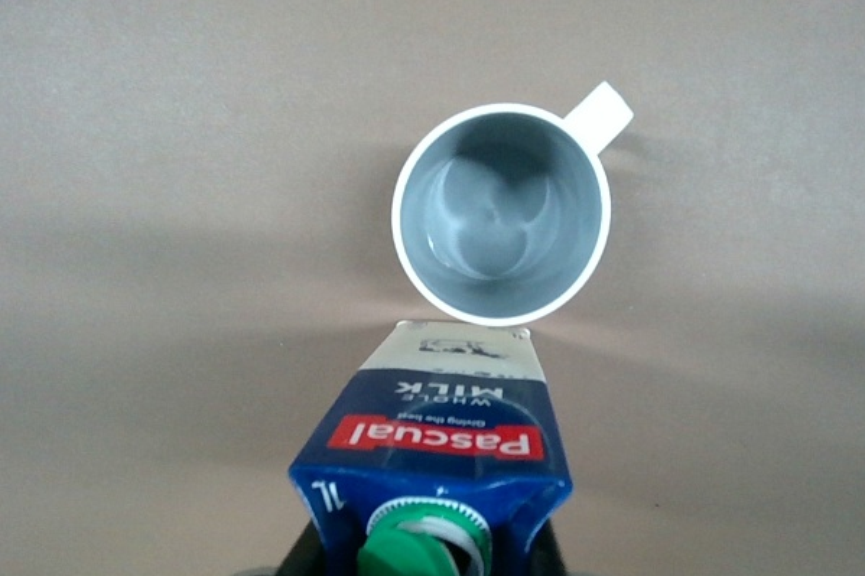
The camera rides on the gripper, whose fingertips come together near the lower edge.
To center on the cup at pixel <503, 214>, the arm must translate right.
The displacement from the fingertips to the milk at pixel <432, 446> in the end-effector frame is 1mm to the right, 39mm up and 14mm back.
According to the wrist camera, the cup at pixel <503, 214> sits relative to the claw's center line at 122mm up.
